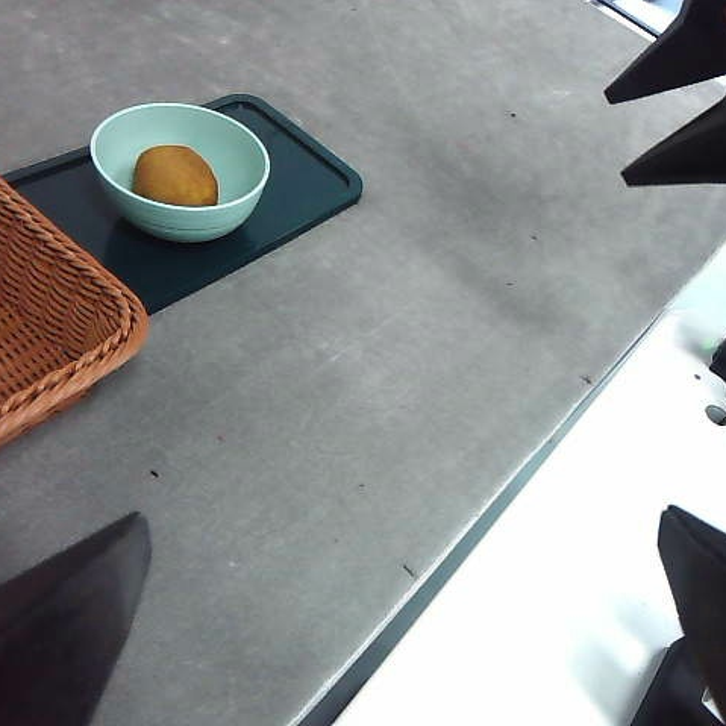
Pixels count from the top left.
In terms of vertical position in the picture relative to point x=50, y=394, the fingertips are further down.
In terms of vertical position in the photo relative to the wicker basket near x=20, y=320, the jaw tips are further down.
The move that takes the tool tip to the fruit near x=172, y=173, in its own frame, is 16.6 cm to the left, 2.6 cm up and 39.6 cm forward.
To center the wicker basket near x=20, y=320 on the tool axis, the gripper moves 24.0 cm to the left and 5.4 cm down.
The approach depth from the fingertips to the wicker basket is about 30.4 cm.
